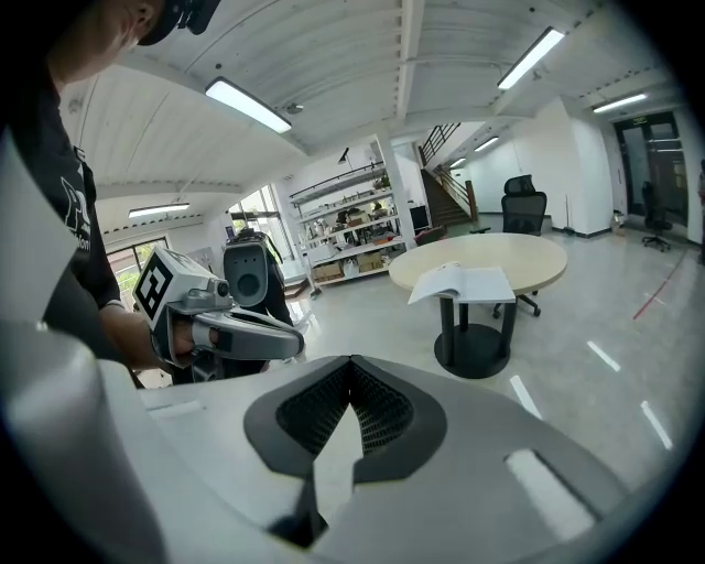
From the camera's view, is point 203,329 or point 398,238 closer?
point 203,329

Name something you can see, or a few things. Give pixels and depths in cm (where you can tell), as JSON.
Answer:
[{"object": "book", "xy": [464, 283], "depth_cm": 53.3}, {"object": "table", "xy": [518, 255]}]

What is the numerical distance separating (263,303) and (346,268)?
74.49 inches

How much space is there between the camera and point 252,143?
6.704 feet

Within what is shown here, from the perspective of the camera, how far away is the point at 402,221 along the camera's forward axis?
9.314ft

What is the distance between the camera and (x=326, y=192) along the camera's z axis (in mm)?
3006

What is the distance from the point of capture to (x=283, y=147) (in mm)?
2483

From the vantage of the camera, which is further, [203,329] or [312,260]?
[312,260]

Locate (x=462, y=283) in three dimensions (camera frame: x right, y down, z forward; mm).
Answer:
(385, 24, 531)

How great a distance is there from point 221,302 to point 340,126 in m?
3.545

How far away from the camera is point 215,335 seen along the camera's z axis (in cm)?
12.2

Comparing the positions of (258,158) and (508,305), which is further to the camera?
(258,158)

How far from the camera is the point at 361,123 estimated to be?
2.461m

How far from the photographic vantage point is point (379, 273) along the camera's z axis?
10.807ft

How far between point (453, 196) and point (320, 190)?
17.425 feet

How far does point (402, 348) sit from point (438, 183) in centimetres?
727.8

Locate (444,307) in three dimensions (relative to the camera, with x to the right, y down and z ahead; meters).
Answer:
(0.514, 0.174, 0.866)

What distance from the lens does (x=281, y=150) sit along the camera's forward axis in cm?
256.2
